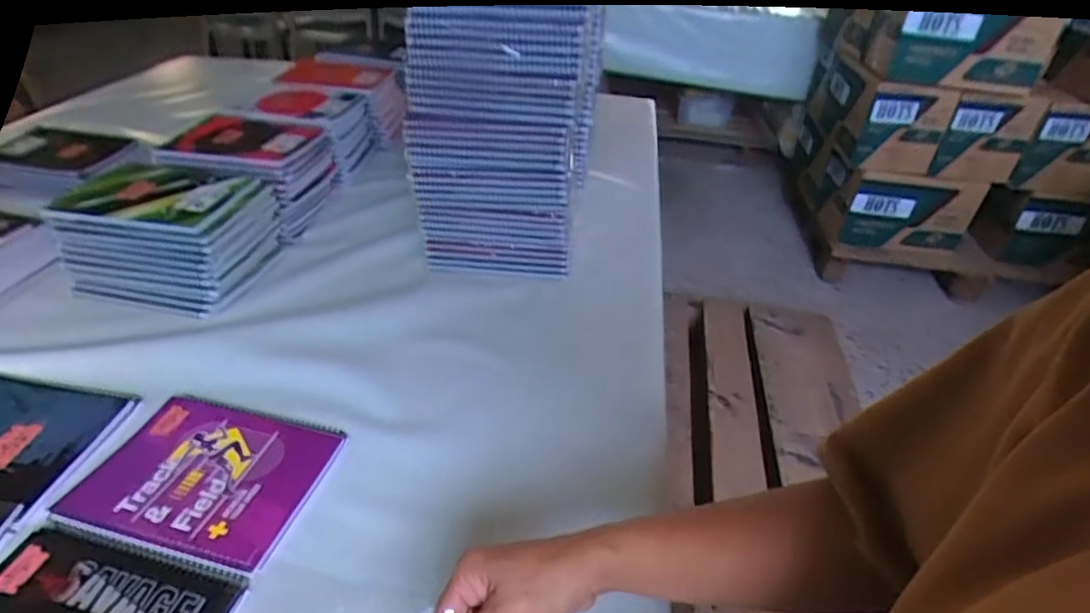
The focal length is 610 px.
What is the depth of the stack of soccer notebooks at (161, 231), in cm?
79.0
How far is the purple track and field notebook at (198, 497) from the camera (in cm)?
56.1
